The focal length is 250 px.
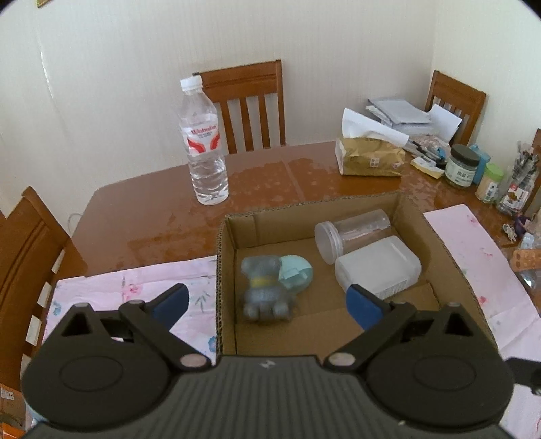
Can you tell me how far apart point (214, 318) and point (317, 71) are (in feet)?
3.805

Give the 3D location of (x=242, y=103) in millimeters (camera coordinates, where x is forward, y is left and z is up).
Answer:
(1015, 113, 546)

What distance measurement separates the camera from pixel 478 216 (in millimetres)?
359

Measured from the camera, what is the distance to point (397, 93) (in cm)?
113.4

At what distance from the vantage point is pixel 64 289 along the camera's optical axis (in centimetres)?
31.1

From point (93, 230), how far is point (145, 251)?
0.541 feet

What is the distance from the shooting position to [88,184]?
3.748 feet

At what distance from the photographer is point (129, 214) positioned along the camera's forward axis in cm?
44.1

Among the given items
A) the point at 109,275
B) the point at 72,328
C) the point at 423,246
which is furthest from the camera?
the point at 109,275

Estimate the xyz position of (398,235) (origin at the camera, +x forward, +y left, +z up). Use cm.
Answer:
(33.0, -18.9, -1.2)

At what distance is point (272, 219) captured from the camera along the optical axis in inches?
12.36

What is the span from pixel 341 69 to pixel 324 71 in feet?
0.306

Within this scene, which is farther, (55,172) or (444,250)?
(55,172)

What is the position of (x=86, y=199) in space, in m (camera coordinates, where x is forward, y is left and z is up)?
(1.196, 1.067, 0.160)

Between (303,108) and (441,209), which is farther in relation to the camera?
(303,108)

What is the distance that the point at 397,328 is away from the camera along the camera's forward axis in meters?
0.072

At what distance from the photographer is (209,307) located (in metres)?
0.290

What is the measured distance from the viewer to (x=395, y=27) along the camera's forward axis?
2.834 feet

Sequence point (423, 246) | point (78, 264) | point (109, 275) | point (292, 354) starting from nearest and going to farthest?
point (292, 354) < point (423, 246) < point (109, 275) < point (78, 264)

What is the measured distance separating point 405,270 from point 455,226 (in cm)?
20.9

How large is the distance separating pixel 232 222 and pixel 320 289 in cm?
13.3

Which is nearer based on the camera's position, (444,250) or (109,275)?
(444,250)

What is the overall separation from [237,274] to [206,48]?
1.012m
